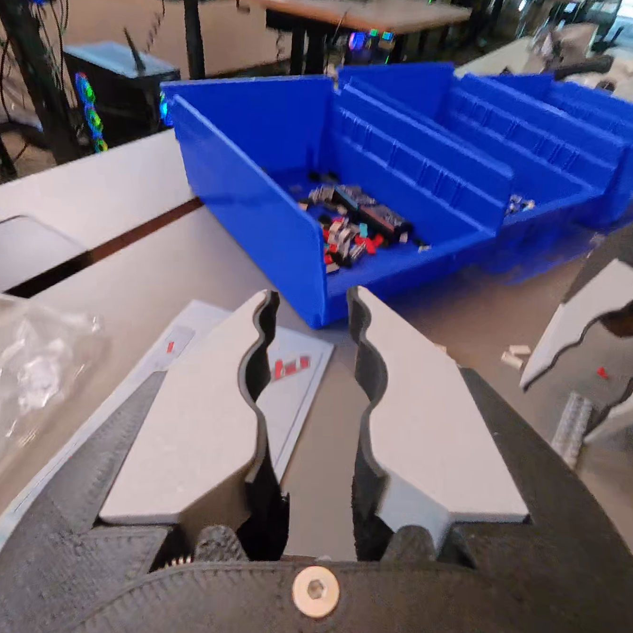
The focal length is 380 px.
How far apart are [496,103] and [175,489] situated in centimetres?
63.9

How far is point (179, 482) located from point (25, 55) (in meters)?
1.63

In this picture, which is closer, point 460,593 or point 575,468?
point 460,593

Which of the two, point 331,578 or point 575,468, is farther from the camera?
point 575,468

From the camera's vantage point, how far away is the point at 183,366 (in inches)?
3.76

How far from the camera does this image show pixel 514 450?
73 mm

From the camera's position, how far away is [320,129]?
513 millimetres

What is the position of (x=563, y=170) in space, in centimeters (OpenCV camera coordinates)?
(31.3, -18.2, 49.3)

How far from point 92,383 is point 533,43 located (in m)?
1.93

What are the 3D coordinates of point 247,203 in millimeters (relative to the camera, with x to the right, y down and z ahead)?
(-58, -93, 323)

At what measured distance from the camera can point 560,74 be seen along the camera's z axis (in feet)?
2.79

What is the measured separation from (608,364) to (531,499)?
0.34 m

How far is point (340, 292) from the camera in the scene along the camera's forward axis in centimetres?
27.7

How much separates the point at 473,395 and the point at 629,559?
38 mm

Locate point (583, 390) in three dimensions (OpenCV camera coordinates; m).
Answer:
(0.216, 0.062, 0.305)

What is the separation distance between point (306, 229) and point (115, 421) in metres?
0.19

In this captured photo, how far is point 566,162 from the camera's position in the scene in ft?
1.59

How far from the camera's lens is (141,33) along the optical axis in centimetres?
250.4

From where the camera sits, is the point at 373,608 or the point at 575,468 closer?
the point at 373,608

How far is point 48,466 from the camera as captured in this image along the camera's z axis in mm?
210

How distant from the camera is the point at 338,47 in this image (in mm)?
3680
